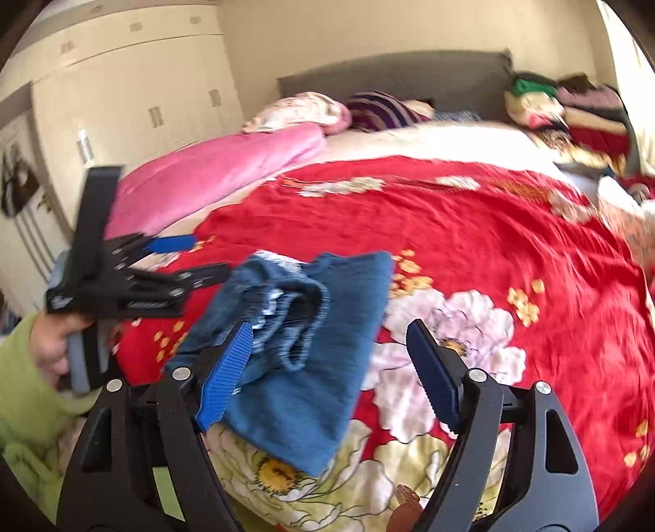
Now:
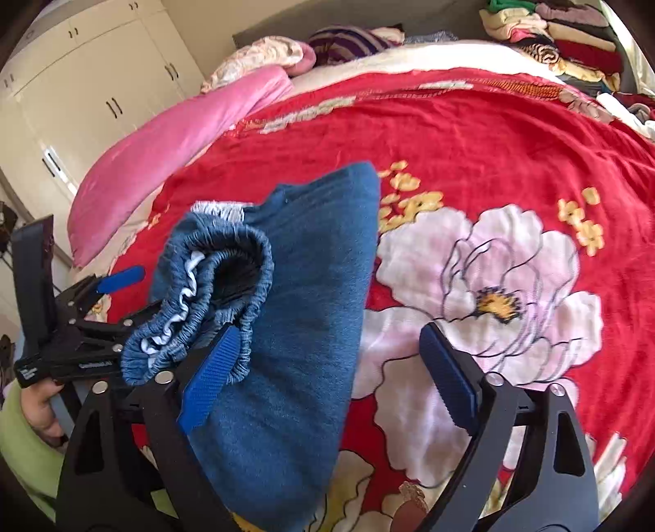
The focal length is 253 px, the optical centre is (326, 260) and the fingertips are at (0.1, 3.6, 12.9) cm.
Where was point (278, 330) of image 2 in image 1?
[322, 345]
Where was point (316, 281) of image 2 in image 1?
[348, 320]
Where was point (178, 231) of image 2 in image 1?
[245, 267]
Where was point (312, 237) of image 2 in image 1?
[348, 295]
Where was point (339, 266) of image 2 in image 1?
[364, 314]
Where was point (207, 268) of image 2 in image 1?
[283, 300]
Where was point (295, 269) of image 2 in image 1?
[335, 311]
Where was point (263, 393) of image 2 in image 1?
[307, 380]
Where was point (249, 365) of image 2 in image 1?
[304, 361]
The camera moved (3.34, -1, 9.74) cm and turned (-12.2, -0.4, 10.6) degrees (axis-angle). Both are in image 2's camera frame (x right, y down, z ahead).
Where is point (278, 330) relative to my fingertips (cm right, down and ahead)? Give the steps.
Match in image 1: (322, 345)
Lens distortion: small
Corrected for the turn = (322, 345) rotated by (12.2, 0.4, -10.6) degrees = (334, 288)
Shift in x = 334 - 278 = 56 px
Pixels from centre = 334 - 326 = 8 px
Depth = (focal length × move right - pixels from centre × move ahead) / shift = (253 × 3.34 - 8 × 9.74) / 56 = (845.02 - 77.92) / 56 = 767.1 / 56 = 13.7 cm
Right of the camera = (x - centre x) × depth / focal length = (278 - 326) × 13.7 / 253 = -2.6 cm
Down from the camera = (y - centre y) × depth / focal length = (330 - 260) × 13.7 / 253 = 3.8 cm
From the fingertips = (right, down, depth) - fingertips = (-2.6, 3.8, 13.7) - (0.1, 3.6, 12.9) = (-2.7, 0.2, 0.8) cm
Would the fingertips close on that exact spot? maybe
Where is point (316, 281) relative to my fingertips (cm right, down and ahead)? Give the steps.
Match in image 1: (348, 320)
Lens distortion: small
Corrected for the turn = (348, 320) rotated by (12.2, 0.4, -10.6) degrees = (355, 260)
Shift in x = 355 - 316 = 39 px
Pixels from centre = 355 - 326 = 29 px
Depth = (focal length × move right - pixels from centre × move ahead) / shift = (253 × 3.34 - 29 × 9.74) / 39 = (845.02 - 282.46) / 39 = 562.56 / 39 = 14.4 cm
Right of the camera = (x - centre x) × depth / focal length = (316 - 326) × 14.4 / 253 = -0.6 cm
Down from the camera = (y - centre y) × depth / focal length = (281 - 260) × 14.4 / 253 = 1.2 cm
From the fingertips = (right, down, depth) - fingertips = (-0.6, 1.2, 14.4) - (0.1, 3.6, 12.9) = (-0.7, -2.4, 1.5) cm
Would the fingertips close on that exact spot? no
